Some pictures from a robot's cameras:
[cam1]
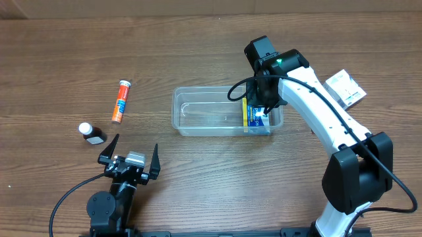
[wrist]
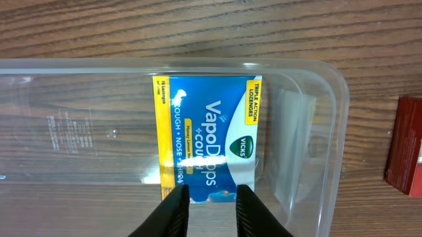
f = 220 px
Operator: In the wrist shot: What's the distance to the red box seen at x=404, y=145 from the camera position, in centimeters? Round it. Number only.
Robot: 19
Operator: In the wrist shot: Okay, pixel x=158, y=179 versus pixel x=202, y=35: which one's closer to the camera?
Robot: pixel x=202, y=35
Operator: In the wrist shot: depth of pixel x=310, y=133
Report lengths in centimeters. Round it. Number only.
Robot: 21
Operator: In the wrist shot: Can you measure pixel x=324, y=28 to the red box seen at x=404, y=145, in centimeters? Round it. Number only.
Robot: 13
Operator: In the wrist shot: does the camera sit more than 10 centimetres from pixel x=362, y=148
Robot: yep
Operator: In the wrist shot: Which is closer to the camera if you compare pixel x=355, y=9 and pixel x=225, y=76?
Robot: pixel x=225, y=76
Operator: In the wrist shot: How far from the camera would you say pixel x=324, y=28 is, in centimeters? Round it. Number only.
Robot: 18
